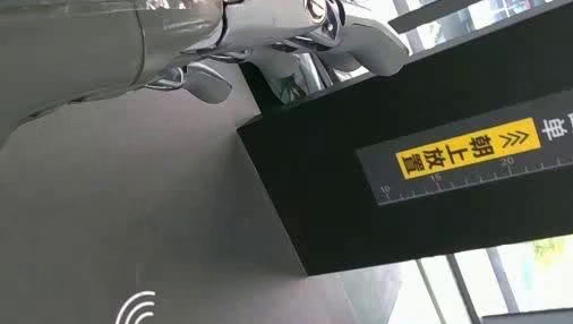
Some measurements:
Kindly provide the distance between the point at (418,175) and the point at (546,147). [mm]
88

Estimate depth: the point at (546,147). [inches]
12.7

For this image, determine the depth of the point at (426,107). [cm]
34.5

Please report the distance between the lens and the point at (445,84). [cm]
33.4

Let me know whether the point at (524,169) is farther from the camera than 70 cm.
Nope.

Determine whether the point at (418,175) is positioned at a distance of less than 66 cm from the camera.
Yep.

